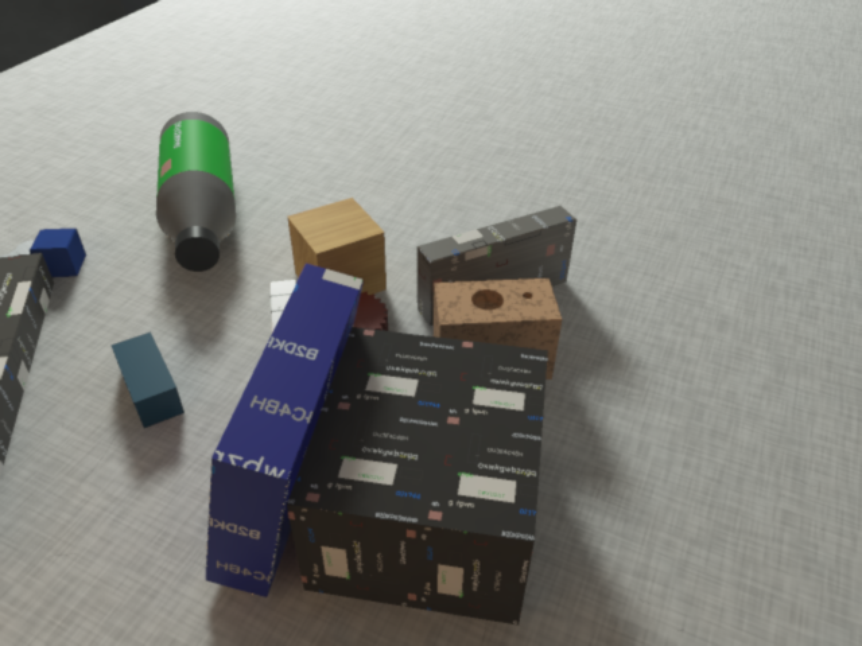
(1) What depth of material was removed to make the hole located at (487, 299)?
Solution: approximately 1.0cm
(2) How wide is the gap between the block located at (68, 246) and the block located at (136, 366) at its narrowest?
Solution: approximately 11.3cm
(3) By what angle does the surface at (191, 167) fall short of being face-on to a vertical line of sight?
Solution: approximately 5°
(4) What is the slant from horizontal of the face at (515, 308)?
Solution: approximately 0°
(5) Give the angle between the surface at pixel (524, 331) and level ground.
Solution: approximately 90°
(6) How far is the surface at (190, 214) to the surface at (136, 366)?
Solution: approximately 13.1cm
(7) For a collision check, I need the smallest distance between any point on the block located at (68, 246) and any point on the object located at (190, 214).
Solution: approximately 5.7cm
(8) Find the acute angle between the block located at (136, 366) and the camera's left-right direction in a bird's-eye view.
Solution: approximately 59°
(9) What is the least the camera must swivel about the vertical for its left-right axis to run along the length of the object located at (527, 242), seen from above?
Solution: approximately 27°
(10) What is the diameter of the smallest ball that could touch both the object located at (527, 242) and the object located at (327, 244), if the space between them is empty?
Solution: approximately 3.2cm
